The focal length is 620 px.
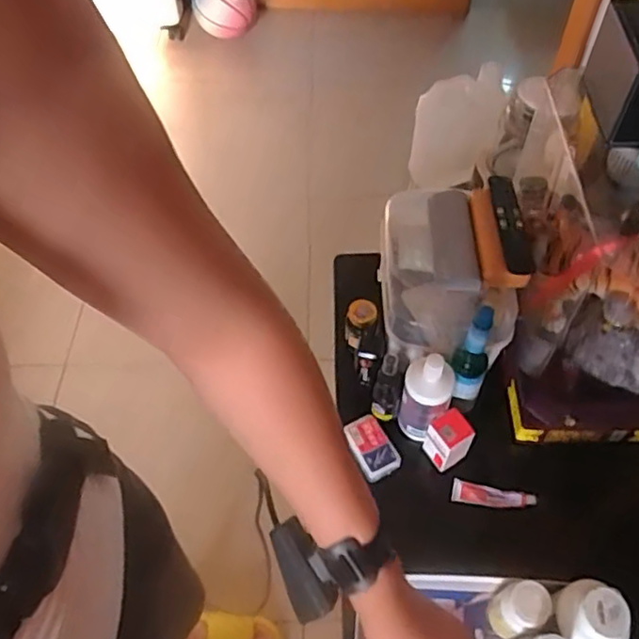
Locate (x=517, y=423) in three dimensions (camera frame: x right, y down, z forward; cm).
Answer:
(26.7, 13.9, 82.5)

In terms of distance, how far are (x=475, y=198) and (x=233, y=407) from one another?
547 millimetres

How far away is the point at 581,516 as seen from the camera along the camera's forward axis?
0.988 meters

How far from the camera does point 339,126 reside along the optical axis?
6.938 feet

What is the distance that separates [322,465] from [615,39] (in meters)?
0.574

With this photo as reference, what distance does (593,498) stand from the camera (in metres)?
0.979

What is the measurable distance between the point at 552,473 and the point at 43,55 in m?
1.000

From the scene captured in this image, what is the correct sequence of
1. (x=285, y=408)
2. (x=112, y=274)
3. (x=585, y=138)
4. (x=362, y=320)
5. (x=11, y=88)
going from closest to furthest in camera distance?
(x=11, y=88) < (x=112, y=274) < (x=285, y=408) < (x=362, y=320) < (x=585, y=138)

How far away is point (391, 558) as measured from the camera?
1.401ft

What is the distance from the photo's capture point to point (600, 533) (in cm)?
95.4

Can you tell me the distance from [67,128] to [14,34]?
0.033 meters

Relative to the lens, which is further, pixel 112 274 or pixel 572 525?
pixel 572 525

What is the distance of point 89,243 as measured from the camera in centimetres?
27.1

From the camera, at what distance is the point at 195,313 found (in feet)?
1.134

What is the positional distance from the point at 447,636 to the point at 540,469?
0.653 meters

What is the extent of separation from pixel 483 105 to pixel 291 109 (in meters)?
1.207

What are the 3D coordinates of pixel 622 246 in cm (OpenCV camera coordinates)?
(36.4, -8.8, 71.5)

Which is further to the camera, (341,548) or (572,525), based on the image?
(572,525)

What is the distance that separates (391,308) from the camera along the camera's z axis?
829mm

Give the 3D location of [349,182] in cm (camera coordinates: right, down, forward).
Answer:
(9.6, -42.8, 191.9)

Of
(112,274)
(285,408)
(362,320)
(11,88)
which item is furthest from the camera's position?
(362,320)

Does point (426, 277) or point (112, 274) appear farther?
point (426, 277)

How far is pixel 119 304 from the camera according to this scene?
0.333 m
